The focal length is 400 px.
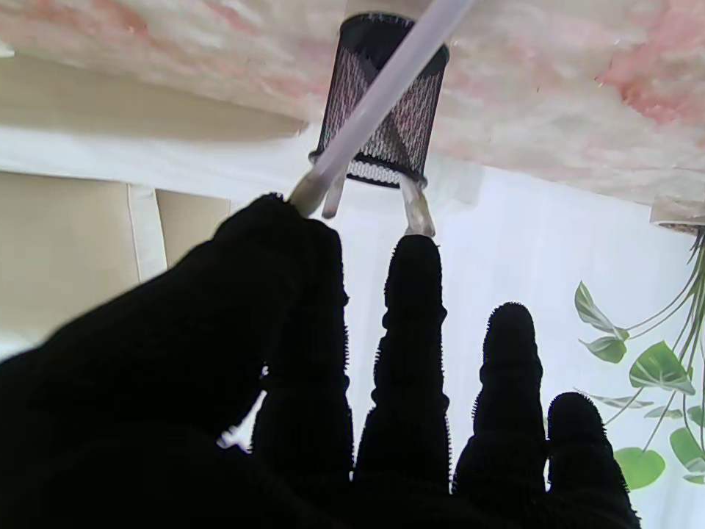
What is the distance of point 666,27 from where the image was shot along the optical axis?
0.207 metres

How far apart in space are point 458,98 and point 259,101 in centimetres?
27.2

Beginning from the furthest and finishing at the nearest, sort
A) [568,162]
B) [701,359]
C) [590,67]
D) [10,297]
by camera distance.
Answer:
[701,359] → [10,297] → [568,162] → [590,67]

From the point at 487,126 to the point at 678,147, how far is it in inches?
7.04

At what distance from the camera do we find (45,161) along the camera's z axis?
21.21 inches

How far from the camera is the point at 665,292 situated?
1.985 ft

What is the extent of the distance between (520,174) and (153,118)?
52.1cm

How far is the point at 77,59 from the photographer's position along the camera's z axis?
0.520m

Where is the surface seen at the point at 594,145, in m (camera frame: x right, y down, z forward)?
(0.252, -0.124, 0.400)

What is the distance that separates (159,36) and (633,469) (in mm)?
884

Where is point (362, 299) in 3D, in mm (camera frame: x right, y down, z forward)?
(16, 51, 582)

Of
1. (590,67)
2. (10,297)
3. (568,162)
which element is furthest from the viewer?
(10,297)

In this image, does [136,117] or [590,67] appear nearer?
[590,67]

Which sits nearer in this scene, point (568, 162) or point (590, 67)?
point (590, 67)

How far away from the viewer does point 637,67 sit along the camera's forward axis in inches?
9.85

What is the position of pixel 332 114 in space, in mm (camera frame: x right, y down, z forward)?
(-14, -111, 300)

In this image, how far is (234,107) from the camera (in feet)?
1.856

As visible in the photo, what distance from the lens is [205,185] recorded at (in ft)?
1.824

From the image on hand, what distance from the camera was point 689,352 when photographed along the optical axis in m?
0.602

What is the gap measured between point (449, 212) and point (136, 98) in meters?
0.459

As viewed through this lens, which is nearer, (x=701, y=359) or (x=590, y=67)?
(x=590, y=67)

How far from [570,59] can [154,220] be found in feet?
1.667

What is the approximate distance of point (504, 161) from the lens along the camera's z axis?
0.533 metres
